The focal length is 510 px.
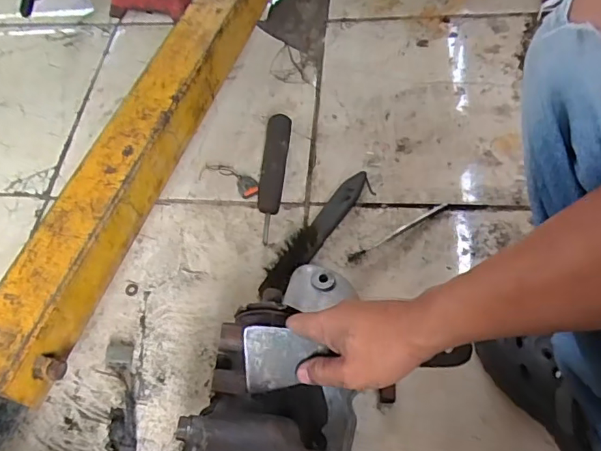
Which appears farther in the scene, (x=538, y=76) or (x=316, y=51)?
(x=316, y=51)

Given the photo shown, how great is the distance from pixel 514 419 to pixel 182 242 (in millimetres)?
470

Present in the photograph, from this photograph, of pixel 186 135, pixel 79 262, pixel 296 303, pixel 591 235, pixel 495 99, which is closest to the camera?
pixel 591 235

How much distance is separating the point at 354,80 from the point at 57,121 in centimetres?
48.7

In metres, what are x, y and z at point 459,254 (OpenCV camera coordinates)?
(0.210, 0.038, 0.671)

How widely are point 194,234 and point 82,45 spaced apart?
1.494 feet

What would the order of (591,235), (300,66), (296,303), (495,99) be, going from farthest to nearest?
(300,66), (495,99), (296,303), (591,235)

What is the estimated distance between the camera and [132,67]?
88.4cm

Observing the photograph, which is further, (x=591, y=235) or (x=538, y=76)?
(x=538, y=76)

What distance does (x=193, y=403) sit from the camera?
59.9 cm

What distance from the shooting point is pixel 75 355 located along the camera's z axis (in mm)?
630

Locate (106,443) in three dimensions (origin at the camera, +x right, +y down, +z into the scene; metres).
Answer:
(-0.222, 0.248, 0.580)

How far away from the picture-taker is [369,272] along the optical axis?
2.200 feet

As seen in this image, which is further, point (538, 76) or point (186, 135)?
point (186, 135)

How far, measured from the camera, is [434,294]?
1.238ft

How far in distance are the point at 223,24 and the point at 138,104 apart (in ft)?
0.552

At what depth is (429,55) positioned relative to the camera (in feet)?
2.816

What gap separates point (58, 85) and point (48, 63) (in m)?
0.064

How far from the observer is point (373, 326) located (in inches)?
15.38

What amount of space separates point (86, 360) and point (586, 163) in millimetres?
581

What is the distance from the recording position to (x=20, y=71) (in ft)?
2.866

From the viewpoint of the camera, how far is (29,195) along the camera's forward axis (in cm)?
75.5

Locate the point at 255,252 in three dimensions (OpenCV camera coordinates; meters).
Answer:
(-0.062, 0.037, 0.696)
